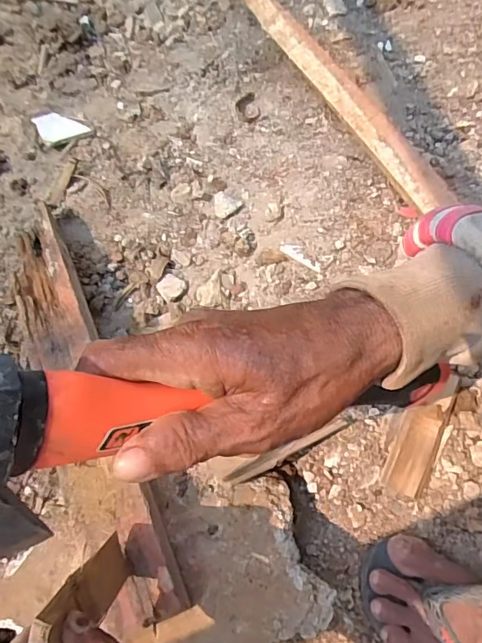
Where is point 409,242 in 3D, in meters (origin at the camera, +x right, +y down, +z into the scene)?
(0.099, -0.046, 0.276)

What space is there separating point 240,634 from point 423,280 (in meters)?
0.335

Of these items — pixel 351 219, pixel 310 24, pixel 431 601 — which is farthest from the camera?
pixel 310 24

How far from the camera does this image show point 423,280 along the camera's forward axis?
23.1cm

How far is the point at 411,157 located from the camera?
569 mm

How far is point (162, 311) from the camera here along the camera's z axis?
1.911ft

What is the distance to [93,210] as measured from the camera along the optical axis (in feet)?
2.076

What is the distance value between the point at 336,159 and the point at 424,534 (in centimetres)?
46.1

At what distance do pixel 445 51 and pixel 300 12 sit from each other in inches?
9.44

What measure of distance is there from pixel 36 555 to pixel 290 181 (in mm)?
520

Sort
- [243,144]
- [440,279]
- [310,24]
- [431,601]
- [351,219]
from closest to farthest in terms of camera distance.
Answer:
[440,279], [431,601], [351,219], [243,144], [310,24]

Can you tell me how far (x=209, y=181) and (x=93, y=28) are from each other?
396 mm

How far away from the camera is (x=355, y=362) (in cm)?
21.1

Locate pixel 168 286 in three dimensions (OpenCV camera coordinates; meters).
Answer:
(-0.090, -0.043, 0.588)

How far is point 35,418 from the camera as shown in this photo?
173mm

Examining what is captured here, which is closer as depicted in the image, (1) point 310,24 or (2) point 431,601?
(2) point 431,601

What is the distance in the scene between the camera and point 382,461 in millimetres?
491

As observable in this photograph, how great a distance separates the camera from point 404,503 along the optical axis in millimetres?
481

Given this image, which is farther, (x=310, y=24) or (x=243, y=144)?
(x=310, y=24)

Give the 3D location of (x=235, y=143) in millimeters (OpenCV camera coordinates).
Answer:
(-8, -258, 684)

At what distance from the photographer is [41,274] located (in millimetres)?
551

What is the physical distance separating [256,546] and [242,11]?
0.804m
